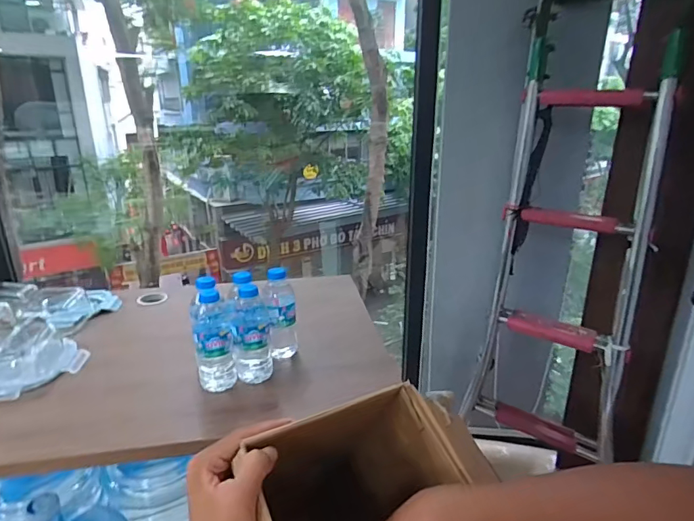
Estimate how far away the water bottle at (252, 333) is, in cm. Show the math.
Edges: (245, 283), (256, 384)
Physical span ~ 17.0 cm
Apparent span = sqrt((256 - 245)**2 + (384 - 283)**2) = 102 px
Focal length ~ 450 px
Depth = focal length * physical span / apparent span = 450 * 17.0 / 102 = 75.0 cm
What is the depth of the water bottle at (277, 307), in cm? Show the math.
Edges: (273, 267), (289, 358)
Physical span ~ 16.5 cm
Apparent span = sqrt((289 - 273)**2 + (358 - 267)**2) = 92 px
Depth = focal length * physical span / apparent span = 450 * 16.5 / 92 = 80.7 cm
